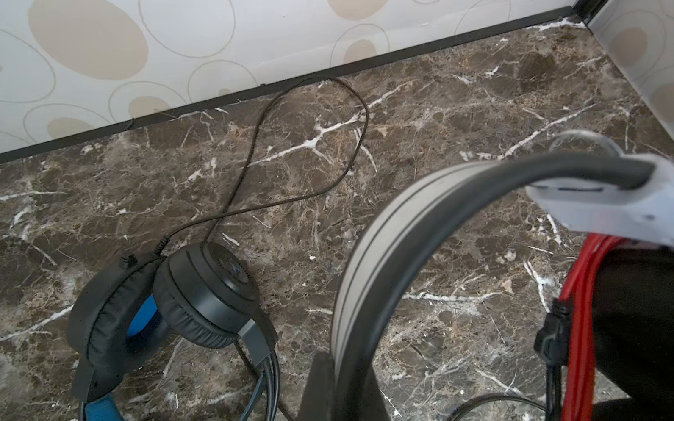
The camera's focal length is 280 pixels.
**Compute the depth of point (229,17) in camera coordinates. Report lengths in centimeters. Answer in a sentence.**
The camera is 35.6 centimeters from point (229,17).

**Work out which of point (535,415) and the black headphones at (200,292) is closer to the camera. Answer in a sentence.**
The nearer one is the black headphones at (200,292).

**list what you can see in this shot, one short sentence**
A black headset with blue parts and a cable, a brown marbled surface, a patterned wall, and part of the gripper with red and black wires.

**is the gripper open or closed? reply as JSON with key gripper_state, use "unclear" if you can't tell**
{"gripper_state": "unclear"}

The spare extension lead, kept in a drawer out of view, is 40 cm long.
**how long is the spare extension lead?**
40 cm

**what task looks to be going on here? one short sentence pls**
It's not certain, but the gripper may be about to pick up or move the headset on the marbled surface.

